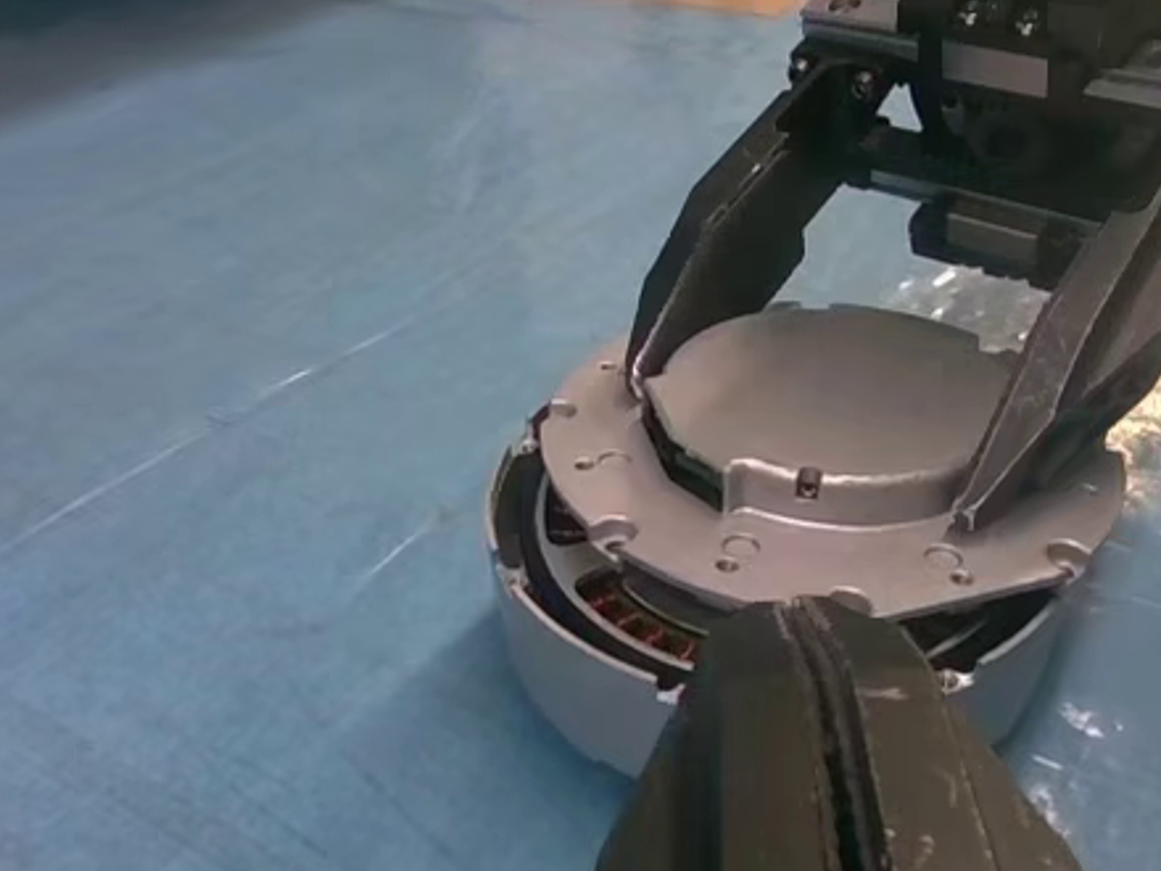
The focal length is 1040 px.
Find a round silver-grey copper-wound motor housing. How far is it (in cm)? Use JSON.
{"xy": [790, 460], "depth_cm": 15.0}
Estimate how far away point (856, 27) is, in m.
0.184
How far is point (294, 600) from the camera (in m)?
0.196
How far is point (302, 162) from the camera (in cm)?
37.3
